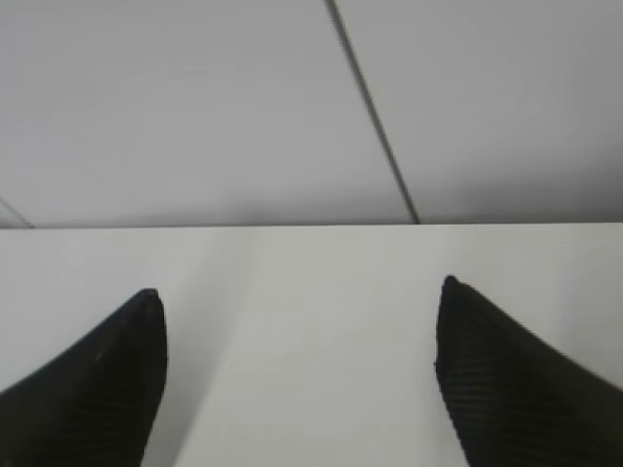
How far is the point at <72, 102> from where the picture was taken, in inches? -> The camera is 14.1 in from the point at <72, 102>.
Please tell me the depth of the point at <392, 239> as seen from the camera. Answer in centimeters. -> Around 33.0 cm.
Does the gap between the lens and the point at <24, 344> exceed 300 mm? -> yep
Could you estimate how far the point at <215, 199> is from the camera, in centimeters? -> It's 40.9 cm away.
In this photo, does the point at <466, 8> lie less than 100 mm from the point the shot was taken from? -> nope
